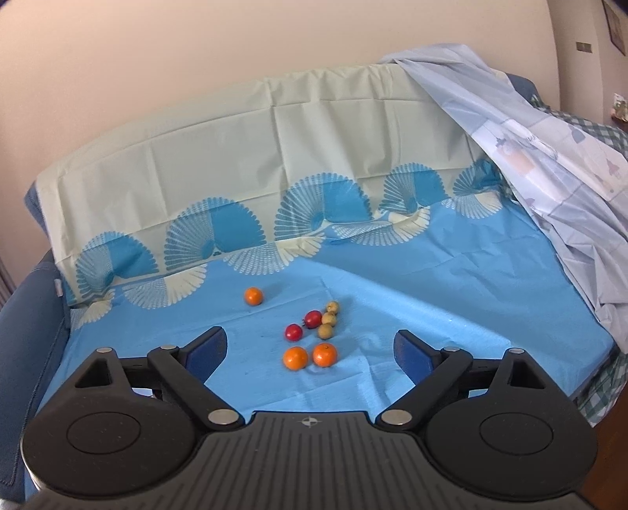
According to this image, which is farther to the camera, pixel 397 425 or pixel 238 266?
pixel 238 266

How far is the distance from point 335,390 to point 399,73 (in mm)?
816

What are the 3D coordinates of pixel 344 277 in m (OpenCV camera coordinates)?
(0.063, 0.028, 0.570)

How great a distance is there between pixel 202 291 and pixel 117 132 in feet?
1.526

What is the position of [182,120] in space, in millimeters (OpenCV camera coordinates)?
(-311, -344, 602)

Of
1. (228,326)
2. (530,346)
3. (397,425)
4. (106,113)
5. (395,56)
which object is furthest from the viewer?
(395,56)

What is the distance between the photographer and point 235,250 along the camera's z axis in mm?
735

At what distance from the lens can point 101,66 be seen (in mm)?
537

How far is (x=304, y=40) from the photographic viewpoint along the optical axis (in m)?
0.674

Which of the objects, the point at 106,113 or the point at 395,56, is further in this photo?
the point at 395,56

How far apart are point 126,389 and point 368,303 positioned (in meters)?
0.493

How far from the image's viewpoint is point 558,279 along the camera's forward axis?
0.467 metres

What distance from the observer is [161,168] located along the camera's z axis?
2.045ft

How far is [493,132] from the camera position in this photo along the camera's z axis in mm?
642

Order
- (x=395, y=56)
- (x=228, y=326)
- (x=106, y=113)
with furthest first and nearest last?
(x=395, y=56)
(x=106, y=113)
(x=228, y=326)

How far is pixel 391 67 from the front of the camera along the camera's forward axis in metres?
0.687

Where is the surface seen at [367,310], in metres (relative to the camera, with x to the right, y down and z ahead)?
(0.102, 0.085, 0.518)

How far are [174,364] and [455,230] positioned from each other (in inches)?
28.29

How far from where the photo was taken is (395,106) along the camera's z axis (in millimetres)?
716

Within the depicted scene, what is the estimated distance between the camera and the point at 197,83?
653 millimetres

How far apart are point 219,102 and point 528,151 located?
2.699 feet

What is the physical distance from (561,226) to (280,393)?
2.448ft

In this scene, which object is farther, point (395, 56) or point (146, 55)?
point (395, 56)
